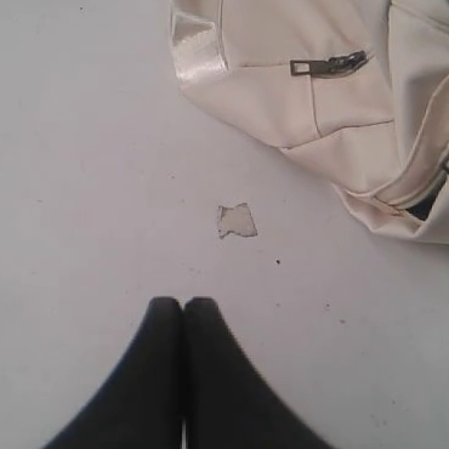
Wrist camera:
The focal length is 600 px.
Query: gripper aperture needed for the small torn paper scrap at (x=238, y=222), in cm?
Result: approximately 2.0 centimeters
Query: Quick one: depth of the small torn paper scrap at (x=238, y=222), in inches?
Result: approximately 12.6 inches
